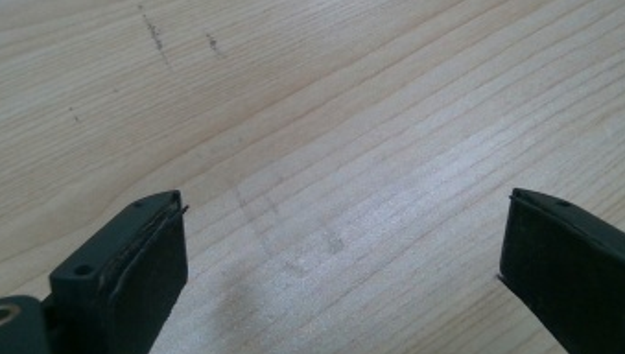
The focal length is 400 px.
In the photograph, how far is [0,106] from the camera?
0.162 metres

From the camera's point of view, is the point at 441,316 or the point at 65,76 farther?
the point at 65,76

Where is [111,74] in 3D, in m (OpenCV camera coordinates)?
(-0.085, -0.043, 0.168)

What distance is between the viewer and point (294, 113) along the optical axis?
0.159 metres

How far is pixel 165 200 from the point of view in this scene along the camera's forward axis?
0.088 m

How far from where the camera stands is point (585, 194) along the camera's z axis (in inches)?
5.64

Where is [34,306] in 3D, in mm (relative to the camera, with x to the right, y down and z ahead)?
(-43, 20, 60)

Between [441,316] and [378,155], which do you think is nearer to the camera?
[441,316]

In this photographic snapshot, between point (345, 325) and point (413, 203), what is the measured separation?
0.048 metres

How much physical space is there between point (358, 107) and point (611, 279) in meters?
0.106

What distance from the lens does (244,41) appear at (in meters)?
0.173

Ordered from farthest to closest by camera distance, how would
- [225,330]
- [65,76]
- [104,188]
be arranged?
[65,76]
[104,188]
[225,330]

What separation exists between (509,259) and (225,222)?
0.090 m

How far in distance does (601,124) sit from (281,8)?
138 millimetres

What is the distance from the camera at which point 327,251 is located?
0.446 ft

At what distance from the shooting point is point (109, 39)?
175 millimetres

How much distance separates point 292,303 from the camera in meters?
0.129

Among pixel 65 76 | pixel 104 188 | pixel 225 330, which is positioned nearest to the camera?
pixel 225 330

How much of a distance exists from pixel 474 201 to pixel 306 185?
0.060 m

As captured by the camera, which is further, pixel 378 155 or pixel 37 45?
pixel 37 45

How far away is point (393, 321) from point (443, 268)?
25 mm

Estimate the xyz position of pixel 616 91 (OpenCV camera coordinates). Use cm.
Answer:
(11.9, -3.4, 16.1)

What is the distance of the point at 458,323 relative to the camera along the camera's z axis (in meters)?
0.126
